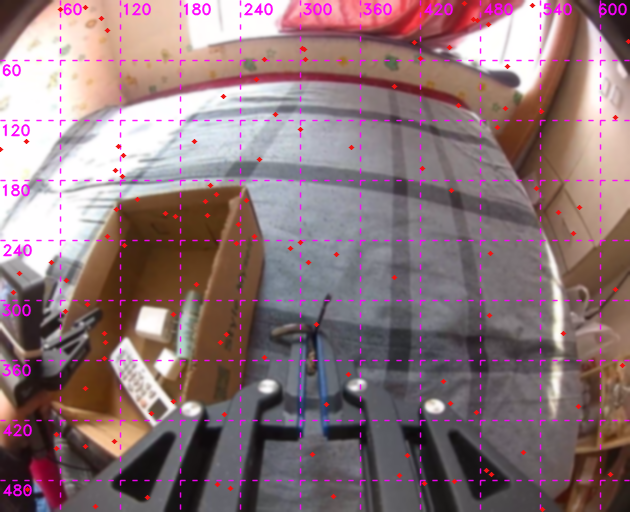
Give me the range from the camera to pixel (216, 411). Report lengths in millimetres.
66mm
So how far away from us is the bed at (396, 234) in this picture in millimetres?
369mm
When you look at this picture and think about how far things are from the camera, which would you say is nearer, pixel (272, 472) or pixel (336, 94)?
pixel (272, 472)
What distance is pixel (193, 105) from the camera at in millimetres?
700mm
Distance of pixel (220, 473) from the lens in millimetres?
39mm
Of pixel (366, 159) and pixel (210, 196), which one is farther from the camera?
pixel (366, 159)
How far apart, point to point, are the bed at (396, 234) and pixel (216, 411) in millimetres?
352mm
